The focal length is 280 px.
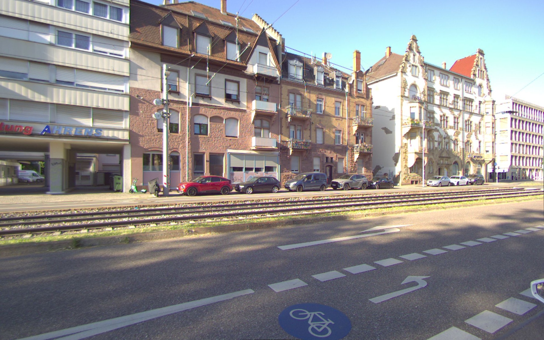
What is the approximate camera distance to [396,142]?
41.2 m

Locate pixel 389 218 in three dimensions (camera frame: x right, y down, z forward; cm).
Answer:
(362, 139, 874)

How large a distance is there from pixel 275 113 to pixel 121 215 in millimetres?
22082

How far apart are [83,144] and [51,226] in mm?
21435

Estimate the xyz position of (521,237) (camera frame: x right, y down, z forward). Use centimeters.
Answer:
(588, 150, 663)

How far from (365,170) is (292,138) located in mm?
12913

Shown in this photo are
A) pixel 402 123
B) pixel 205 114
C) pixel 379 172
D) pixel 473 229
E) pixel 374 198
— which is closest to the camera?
pixel 473 229

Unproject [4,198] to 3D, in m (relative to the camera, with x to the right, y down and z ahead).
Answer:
(-16.40, 1.55, 16.98)

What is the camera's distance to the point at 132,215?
1037 centimetres

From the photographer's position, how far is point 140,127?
23.4m

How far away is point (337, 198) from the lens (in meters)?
16.2

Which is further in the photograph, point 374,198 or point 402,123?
point 402,123

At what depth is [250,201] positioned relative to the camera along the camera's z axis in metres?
14.9

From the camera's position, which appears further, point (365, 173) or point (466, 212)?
point (365, 173)

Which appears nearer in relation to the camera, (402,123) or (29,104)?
(29,104)

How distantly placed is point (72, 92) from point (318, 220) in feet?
72.4

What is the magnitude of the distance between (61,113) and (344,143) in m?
28.9

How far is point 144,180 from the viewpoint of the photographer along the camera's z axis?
23.8m

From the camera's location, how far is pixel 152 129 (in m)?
24.0

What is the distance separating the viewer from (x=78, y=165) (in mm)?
36380

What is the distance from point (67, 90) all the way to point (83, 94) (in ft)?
3.25

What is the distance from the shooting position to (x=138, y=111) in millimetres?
23413

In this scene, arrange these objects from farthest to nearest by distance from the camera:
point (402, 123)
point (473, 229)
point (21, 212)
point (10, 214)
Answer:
point (402, 123) > point (21, 212) > point (10, 214) > point (473, 229)
